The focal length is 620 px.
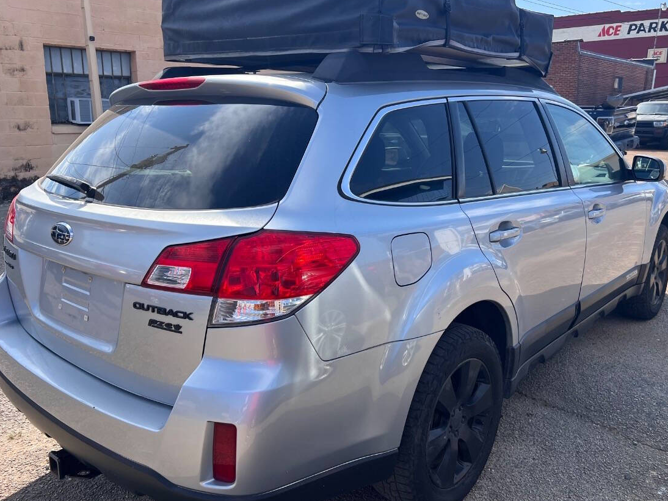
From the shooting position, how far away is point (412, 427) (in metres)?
2.28

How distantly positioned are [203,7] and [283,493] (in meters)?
2.43

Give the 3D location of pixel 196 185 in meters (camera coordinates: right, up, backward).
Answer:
(-0.46, 0.22, -2.08)

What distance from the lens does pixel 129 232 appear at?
203 centimetres

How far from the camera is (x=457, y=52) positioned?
303cm

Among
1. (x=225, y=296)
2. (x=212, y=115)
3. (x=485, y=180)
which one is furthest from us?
(x=485, y=180)

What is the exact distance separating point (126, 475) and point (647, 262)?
399cm

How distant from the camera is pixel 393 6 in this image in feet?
8.26

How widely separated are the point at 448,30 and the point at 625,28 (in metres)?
44.6

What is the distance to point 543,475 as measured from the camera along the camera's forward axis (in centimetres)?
288

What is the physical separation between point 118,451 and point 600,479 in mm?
2145

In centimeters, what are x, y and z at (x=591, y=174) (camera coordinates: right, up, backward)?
(160, 47, -383)

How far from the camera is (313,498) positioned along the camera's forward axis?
204 centimetres

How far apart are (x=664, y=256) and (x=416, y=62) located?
3346 millimetres

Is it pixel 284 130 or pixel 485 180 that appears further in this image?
pixel 485 180

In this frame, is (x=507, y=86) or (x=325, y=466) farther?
(x=507, y=86)

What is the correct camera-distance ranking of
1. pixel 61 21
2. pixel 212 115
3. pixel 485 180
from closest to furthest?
pixel 212 115 → pixel 485 180 → pixel 61 21

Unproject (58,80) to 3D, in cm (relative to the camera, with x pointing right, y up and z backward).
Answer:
(-481, 297, -1093)

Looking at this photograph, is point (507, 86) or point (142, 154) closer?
point (142, 154)

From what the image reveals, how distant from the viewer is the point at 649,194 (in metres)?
4.44

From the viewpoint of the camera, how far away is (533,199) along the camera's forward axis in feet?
10.1

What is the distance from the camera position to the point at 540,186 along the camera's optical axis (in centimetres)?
325

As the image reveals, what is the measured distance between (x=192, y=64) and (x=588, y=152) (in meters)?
2.45
